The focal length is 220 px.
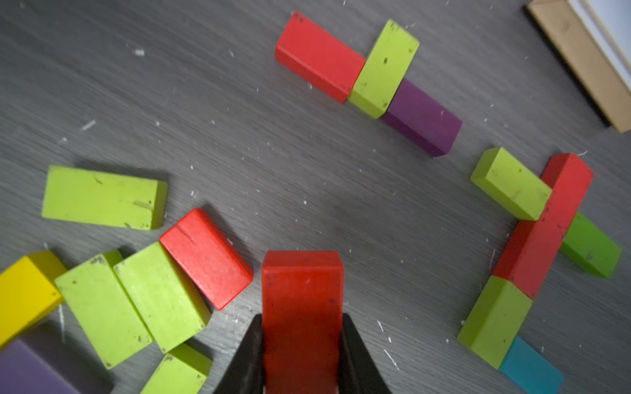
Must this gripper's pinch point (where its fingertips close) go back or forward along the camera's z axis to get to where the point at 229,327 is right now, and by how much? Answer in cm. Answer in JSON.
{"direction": "forward", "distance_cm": 5.7}

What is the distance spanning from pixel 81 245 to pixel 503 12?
368 millimetres

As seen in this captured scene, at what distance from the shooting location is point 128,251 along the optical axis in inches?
5.75

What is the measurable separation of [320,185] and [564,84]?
0.240 meters

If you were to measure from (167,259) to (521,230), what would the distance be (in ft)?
0.876

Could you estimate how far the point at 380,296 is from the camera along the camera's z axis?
0.169 m

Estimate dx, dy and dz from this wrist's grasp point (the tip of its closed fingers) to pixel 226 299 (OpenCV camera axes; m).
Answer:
(-0.049, 0.009, 0.045)

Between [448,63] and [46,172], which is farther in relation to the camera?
[448,63]

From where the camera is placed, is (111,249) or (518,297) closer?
(111,249)

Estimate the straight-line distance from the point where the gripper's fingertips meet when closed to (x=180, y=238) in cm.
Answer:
9.3

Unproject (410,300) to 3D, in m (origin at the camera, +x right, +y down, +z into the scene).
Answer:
(0.084, 0.075, 0.173)

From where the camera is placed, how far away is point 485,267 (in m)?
0.183

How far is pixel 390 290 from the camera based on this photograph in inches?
6.72

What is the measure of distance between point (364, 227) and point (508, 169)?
0.399 ft

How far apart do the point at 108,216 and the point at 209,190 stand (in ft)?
0.190

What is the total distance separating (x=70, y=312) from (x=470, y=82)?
0.334 meters

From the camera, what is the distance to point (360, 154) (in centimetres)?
17.0

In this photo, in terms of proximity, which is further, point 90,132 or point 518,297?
point 518,297

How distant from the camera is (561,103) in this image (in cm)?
19.7

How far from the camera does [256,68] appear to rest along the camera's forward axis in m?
0.161

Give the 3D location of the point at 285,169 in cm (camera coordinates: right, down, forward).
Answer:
(-1.4, -2.0, 16.1)

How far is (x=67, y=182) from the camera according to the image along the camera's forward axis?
0.130m

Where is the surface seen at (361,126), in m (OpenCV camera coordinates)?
(0.044, -0.052, 0.171)

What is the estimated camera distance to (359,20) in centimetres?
17.4

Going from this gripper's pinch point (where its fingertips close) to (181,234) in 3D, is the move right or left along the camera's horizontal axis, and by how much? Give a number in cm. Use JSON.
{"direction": "left", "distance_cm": 7.7}
